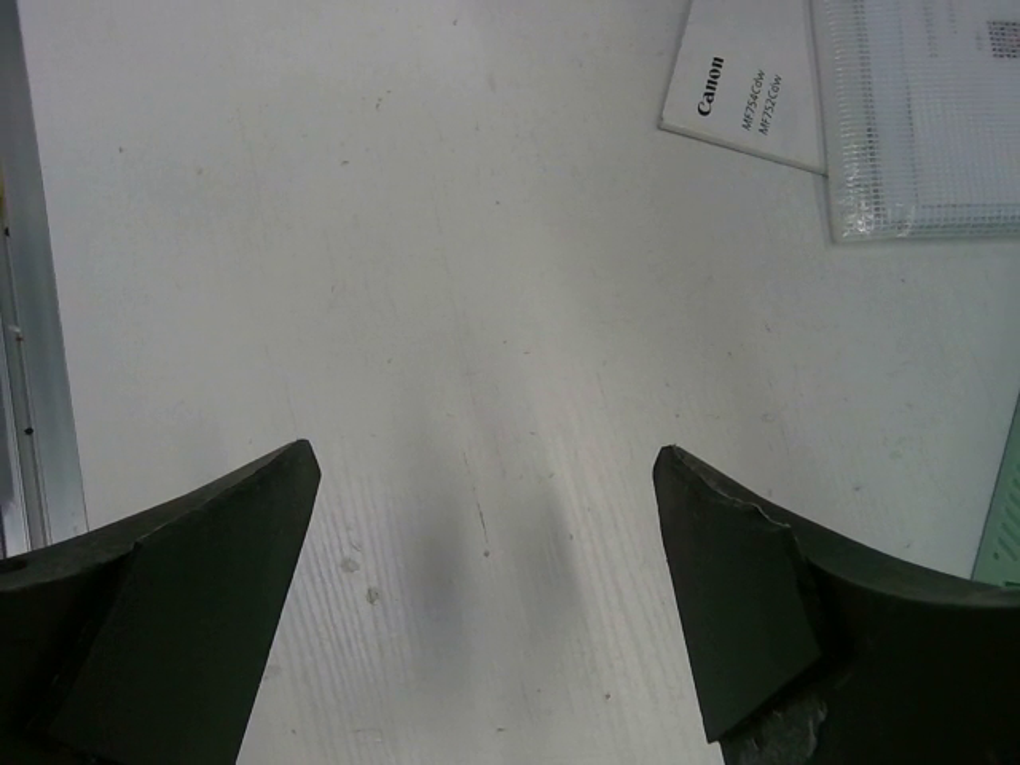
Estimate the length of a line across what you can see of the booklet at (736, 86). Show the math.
Real size: about 7.0 cm
Endpoints: (668, 86), (816, 86)
Size in the image = 816 - 668 = 148 px
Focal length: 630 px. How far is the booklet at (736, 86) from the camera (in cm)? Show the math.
Distance = focal length * real size / size in the image = 630 * 7.0 / 148 = 29.8 cm
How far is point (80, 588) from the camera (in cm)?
7.0
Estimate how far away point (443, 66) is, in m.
0.294
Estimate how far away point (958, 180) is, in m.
0.275
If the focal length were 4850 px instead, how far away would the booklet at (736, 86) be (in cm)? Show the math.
Distance = focal length * real size / size in the image = 4850 * 7.0 / 148 = 229.4 cm
